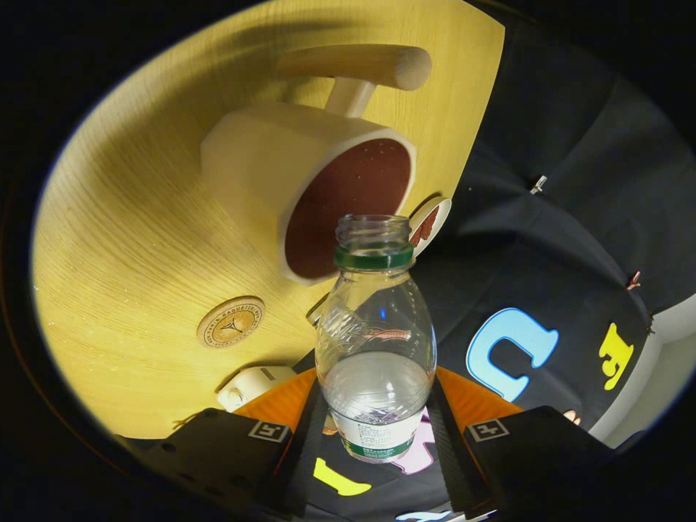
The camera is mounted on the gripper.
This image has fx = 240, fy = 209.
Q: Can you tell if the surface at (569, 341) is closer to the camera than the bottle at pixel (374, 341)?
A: No.
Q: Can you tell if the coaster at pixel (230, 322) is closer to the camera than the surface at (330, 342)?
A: No.
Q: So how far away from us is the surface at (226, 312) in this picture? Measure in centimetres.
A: 23.6cm.
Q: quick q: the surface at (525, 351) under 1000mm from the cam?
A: Yes.
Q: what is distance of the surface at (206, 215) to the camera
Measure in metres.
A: 0.161m.
